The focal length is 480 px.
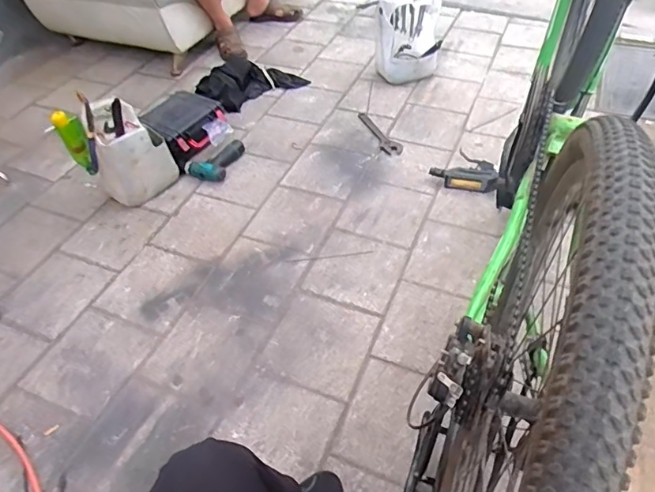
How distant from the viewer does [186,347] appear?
3.839 feet

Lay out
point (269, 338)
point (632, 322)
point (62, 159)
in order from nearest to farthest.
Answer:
point (632, 322) < point (269, 338) < point (62, 159)

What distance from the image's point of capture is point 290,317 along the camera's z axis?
121.5 centimetres

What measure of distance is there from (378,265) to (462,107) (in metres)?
0.83

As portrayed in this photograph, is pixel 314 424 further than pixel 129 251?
No

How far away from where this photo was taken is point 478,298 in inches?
24.03

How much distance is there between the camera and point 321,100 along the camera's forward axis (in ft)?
6.42

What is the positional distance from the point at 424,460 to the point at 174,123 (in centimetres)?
126.1

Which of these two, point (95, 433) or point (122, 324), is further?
point (122, 324)

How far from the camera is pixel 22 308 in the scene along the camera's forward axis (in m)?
1.21

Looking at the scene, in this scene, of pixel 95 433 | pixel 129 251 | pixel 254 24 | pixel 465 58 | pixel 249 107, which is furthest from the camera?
pixel 254 24

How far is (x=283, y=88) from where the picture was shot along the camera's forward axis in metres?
1.96

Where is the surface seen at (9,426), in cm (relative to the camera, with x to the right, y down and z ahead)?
(-68.4, 38.7, 102.9)

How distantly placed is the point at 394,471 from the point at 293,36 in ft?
6.58

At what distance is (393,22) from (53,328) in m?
1.53

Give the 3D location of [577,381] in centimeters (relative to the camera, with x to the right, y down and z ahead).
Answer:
(13.8, 7.4, 26.4)

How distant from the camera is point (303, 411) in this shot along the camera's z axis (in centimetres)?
104.7

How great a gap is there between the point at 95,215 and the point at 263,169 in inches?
21.79

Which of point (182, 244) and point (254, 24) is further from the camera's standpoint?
point (254, 24)

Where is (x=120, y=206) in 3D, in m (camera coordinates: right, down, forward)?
(-0.680, -0.130, 1.576)

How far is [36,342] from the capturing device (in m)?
1.16

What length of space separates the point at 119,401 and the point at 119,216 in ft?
2.19

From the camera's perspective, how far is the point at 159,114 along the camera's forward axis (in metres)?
1.58
